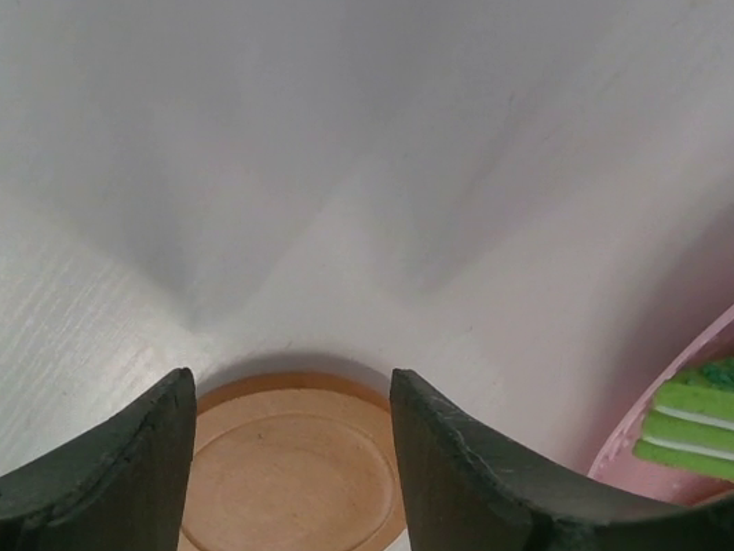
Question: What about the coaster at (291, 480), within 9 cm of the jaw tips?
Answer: yes

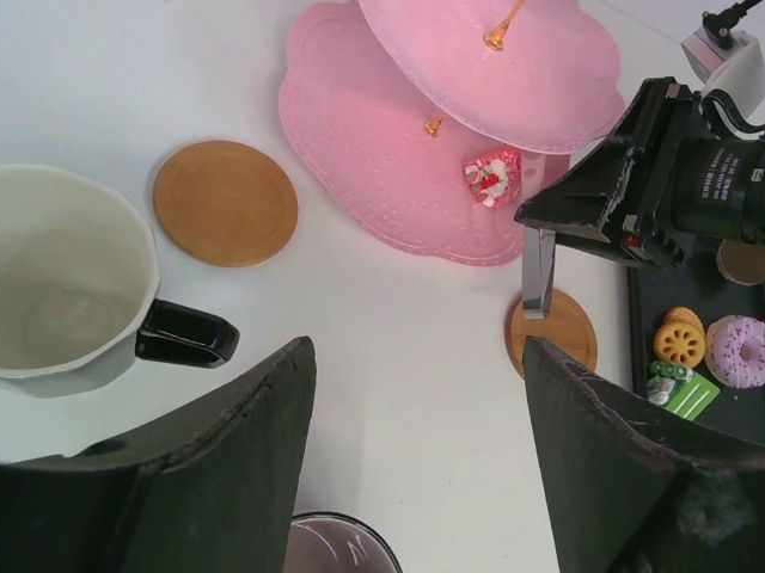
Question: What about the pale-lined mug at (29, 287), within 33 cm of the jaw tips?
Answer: yes

